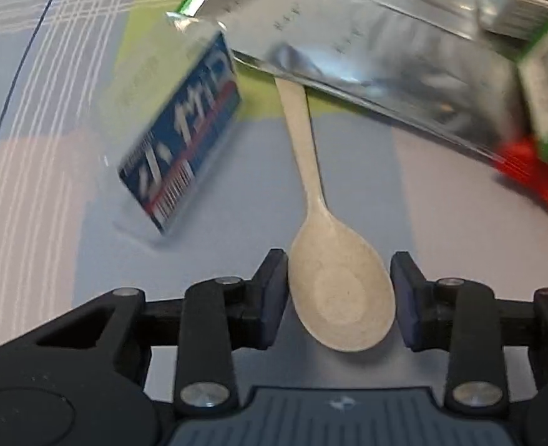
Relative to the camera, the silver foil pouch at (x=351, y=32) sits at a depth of 7 inches.
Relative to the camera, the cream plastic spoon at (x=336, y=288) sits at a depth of 6 inches.
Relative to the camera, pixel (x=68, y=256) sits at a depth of 8 inches.
